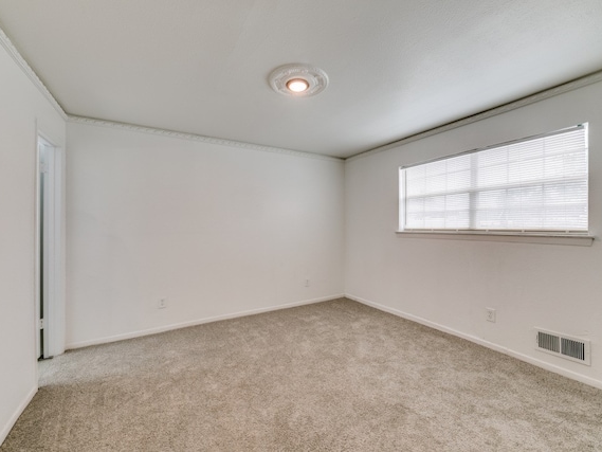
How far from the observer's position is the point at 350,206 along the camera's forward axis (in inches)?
176

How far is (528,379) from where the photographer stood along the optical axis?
6.94 ft

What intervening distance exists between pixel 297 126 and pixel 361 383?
2.61m

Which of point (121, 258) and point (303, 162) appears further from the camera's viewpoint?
point (303, 162)

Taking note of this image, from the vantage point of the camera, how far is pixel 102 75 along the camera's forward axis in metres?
2.07

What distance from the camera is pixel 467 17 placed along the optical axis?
1.45 meters

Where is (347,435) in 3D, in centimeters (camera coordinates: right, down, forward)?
(28, 123, 159)

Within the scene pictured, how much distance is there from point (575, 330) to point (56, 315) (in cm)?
454

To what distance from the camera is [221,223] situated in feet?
11.7

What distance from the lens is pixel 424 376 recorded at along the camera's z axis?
7.21ft

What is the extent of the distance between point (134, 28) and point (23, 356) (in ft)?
7.29

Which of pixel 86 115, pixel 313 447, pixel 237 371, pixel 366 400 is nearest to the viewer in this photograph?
pixel 313 447

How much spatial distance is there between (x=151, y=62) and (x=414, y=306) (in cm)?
362

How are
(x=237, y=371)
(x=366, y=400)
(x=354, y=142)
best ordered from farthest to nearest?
(x=354, y=142) → (x=237, y=371) → (x=366, y=400)

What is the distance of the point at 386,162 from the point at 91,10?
10.9 ft

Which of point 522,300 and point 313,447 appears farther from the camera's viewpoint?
point 522,300

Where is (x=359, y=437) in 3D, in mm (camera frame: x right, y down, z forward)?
(340, 1226, 1570)

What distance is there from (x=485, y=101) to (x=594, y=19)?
990mm

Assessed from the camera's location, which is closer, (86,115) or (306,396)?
(306,396)

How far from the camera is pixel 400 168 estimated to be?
3651 millimetres

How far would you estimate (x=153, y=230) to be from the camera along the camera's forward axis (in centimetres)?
317

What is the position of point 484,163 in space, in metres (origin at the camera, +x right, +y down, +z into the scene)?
(1.90, -0.65, 2.77)

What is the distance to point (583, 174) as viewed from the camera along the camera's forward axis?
2.10 m
